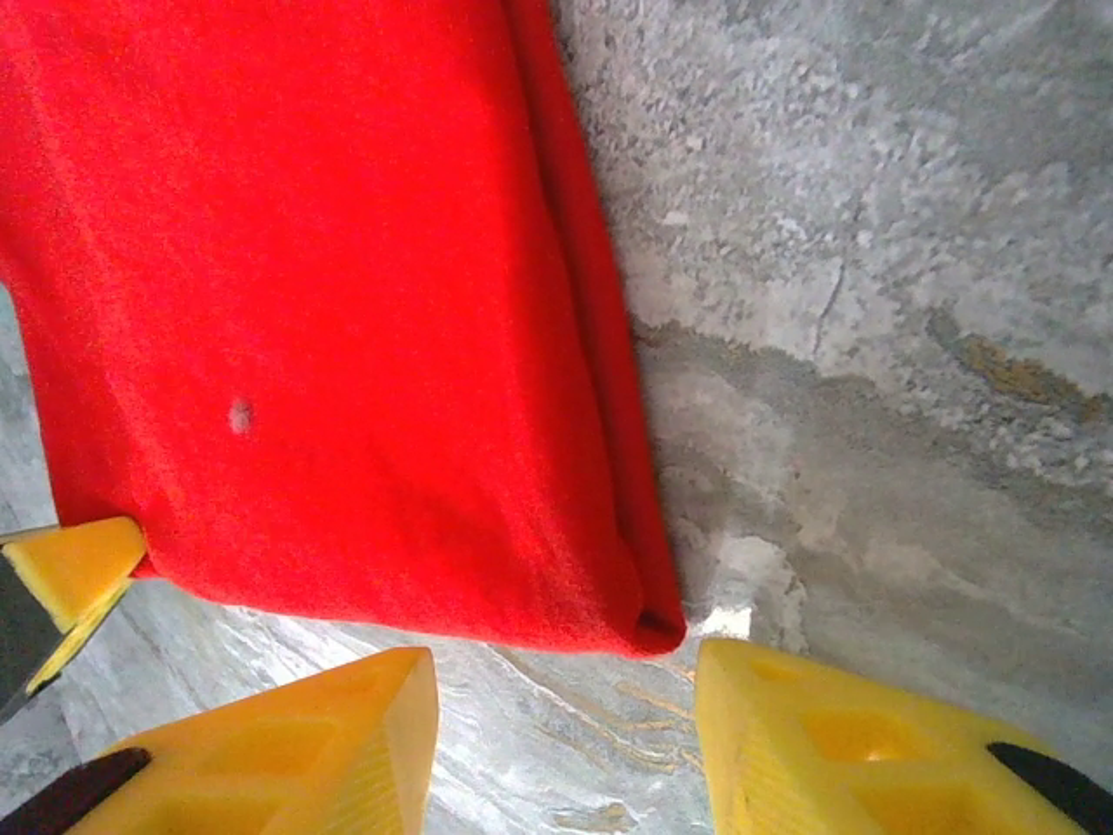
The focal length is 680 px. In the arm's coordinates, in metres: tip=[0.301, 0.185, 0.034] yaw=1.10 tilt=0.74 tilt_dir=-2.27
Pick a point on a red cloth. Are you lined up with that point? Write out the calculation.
Red cloth: pixel (310, 221)
Spot straight below the gripper: (611, 641)
Gap right in the image ≈ -0.070 m
Gap up in the image ≈ 0.061 m
Image right, in the arm's axes = (cos(yaw), sin(yaw)) = (cos(1.10), sin(1.10)) = (0.454, 0.891)
Image up, in the arm's axes = (-sin(yaw), cos(yaw)) = (-0.891, 0.454)
Move = gap right × image right + gap up × image up = -0.070 × (0.454, 0.891) + 0.061 × (-0.891, 0.454) = (-0.086, -0.035) m
Goal = tip + move = (0.301, 0.185) + (-0.086, -0.035) = (0.215, 0.150) m
Distance to move = √((-0.086)² + (-0.035)²) = 0.093 m
Lined up (within 0.02 m)? 0.093 ≥ 0.02, so no
